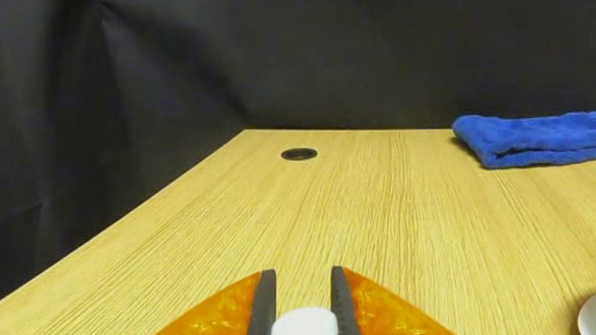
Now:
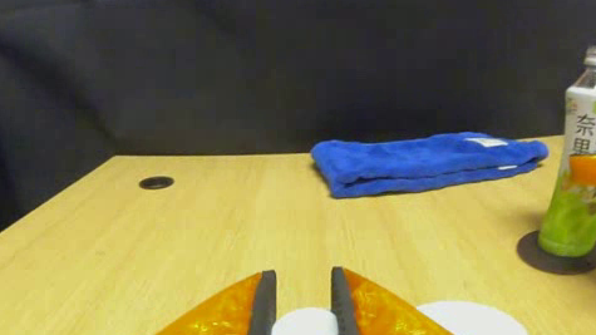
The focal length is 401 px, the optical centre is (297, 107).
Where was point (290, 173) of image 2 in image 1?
[435, 146]
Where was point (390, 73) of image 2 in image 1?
[529, 51]
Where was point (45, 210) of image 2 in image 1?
[186, 180]
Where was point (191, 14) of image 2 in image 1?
out of view
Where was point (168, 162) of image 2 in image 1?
[307, 135]
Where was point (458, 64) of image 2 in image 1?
[589, 45]
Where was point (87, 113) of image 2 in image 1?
[220, 86]
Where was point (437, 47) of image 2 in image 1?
[571, 26]
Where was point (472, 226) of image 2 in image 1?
out of view
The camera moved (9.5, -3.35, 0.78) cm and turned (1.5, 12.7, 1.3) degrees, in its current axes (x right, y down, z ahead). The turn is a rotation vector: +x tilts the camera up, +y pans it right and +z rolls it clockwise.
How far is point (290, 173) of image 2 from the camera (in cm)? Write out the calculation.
Same point in image 1: (435, 146)
Lens distortion: too large to triangulate
Depth by eye ~ 64.3 cm
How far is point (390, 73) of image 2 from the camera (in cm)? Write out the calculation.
Same point in image 1: (529, 51)
Lens distortion: too large to triangulate
Depth by eye ~ 68.1 cm
